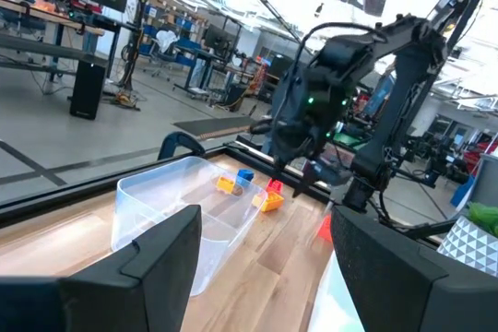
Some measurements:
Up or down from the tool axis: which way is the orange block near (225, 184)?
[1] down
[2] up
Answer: [1] down
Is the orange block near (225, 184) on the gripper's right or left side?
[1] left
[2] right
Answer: [1] left
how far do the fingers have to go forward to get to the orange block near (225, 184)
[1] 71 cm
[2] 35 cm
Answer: [2] 35 cm
